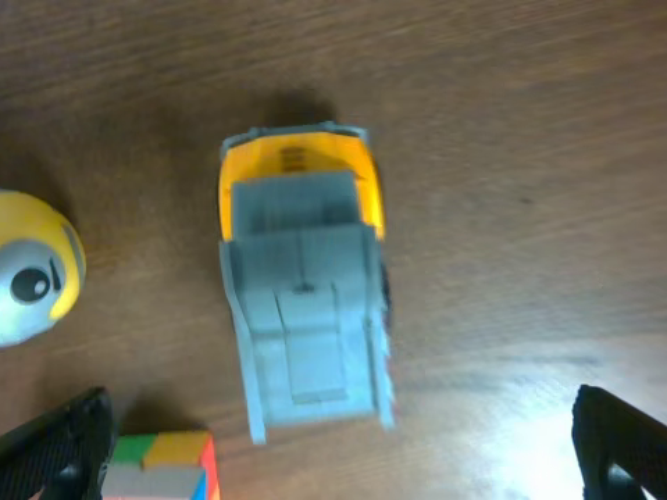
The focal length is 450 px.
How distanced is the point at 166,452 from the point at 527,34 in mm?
243

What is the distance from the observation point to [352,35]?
0.195m

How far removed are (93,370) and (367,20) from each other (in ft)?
0.655

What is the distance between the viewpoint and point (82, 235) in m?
0.200

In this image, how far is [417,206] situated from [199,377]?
0.127 m

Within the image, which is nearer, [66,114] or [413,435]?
[66,114]

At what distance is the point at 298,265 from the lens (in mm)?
128

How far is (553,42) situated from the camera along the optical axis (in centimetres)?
19.8

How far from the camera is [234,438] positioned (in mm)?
212

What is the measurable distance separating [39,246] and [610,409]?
0.174 m

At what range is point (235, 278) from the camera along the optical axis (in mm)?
130

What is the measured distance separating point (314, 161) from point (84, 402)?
0.324 ft

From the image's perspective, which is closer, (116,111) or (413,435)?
(116,111)

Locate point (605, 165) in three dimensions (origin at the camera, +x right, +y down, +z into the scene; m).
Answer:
(0.124, -0.038, 0.205)

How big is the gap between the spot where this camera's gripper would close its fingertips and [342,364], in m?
0.050

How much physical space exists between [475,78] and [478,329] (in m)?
0.114

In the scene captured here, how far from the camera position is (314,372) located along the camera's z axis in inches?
5.72

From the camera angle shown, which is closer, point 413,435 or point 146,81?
point 146,81

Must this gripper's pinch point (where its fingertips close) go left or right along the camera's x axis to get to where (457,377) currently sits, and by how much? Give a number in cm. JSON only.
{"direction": "right", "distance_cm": 5.9}

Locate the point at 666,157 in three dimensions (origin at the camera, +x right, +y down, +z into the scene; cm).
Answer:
(15.3, -4.2, 20.6)

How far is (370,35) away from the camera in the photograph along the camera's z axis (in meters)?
0.195

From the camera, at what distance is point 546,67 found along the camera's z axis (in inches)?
7.85

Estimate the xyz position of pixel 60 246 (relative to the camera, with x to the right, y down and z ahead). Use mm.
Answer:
(-101, -1, 165)

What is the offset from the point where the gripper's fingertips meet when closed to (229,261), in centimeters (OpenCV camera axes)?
(-2.9, -3.1, 3.5)

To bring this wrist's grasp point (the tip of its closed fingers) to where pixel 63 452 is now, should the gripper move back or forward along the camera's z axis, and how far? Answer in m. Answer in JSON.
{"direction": "back", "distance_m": 0.018}
